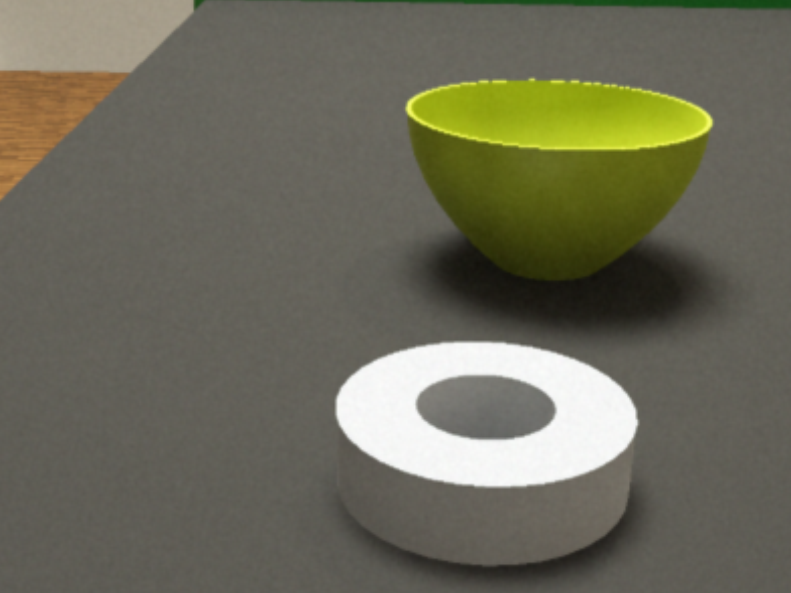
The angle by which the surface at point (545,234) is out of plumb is 34°.
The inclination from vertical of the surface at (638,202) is 23°.
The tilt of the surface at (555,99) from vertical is 8°.
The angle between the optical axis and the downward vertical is 68°.
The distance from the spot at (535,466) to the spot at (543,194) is 12.6 centimetres.
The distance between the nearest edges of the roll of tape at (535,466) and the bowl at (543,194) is 6.9 centimetres.
